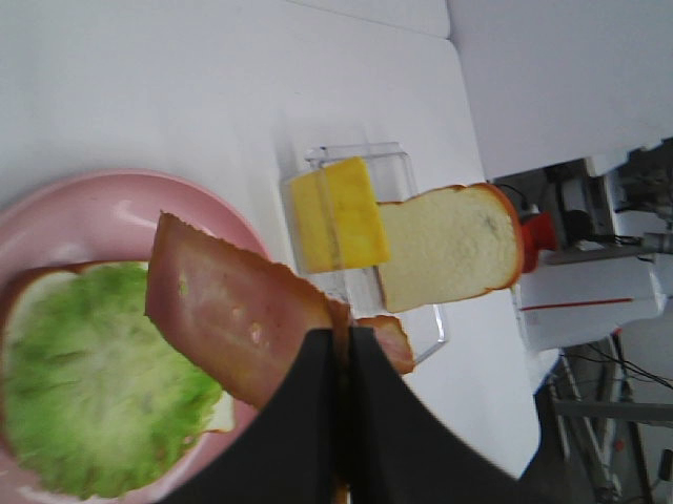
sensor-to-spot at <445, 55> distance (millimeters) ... 714
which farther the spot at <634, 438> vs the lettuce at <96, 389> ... spot at <634, 438>
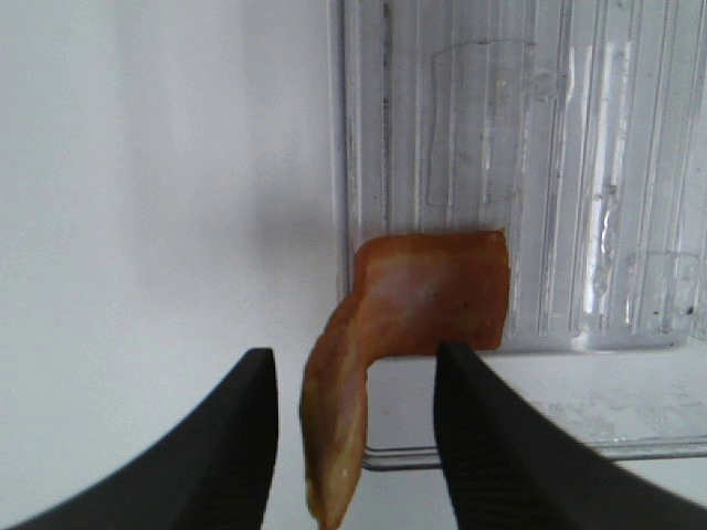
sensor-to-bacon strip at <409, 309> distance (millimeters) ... 184
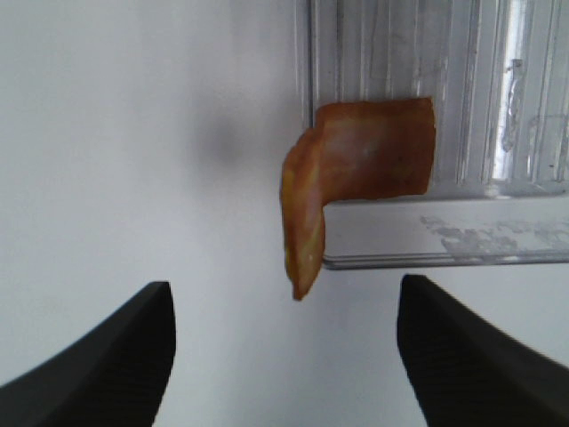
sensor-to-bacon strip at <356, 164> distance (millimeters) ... 192
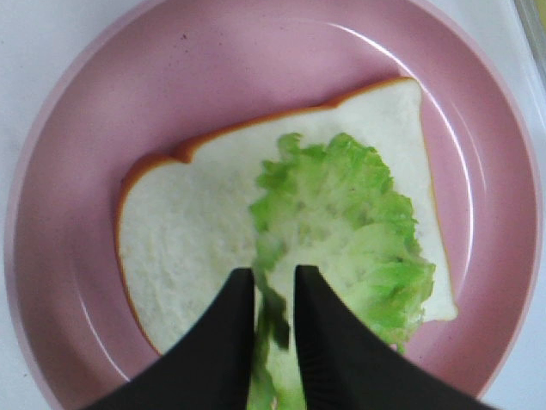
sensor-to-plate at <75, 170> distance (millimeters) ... 154
